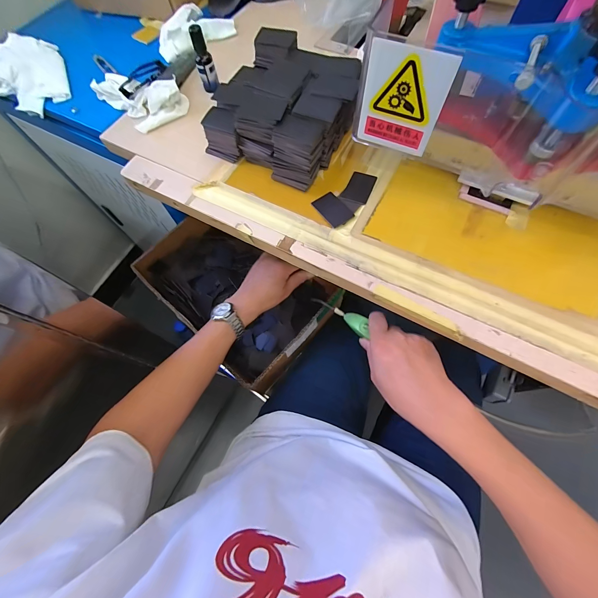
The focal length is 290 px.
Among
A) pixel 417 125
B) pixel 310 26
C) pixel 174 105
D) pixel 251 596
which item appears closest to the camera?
pixel 251 596

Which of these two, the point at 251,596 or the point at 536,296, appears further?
the point at 536,296

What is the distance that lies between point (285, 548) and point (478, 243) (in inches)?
14.75

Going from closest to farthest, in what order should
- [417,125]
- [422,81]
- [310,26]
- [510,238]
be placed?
[422,81], [417,125], [510,238], [310,26]

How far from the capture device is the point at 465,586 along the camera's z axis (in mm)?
316

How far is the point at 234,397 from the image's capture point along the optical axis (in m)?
1.06

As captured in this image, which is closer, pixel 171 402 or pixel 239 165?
pixel 171 402

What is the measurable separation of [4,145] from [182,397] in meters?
0.84

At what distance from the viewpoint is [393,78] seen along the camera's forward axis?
0.28 m

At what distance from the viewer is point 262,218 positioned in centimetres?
39.9

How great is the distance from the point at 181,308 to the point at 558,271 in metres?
0.62

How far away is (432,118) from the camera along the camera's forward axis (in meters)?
0.29

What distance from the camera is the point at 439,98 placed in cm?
27.6

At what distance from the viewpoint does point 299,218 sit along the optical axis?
391mm

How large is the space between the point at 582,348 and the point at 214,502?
398 mm

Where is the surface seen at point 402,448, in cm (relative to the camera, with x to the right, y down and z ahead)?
(17.7, 25.5, 49.1)

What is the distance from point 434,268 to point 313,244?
15.0 centimetres

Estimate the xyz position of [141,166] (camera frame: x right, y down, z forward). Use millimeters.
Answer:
(-245, -207, 450)

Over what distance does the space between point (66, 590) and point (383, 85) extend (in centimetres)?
45.6

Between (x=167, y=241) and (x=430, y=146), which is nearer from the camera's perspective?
(x=430, y=146)

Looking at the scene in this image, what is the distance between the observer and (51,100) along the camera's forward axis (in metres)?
0.53

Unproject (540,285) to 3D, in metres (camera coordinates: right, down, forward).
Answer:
(0.276, -0.015, 0.329)

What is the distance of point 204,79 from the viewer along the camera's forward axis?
493mm
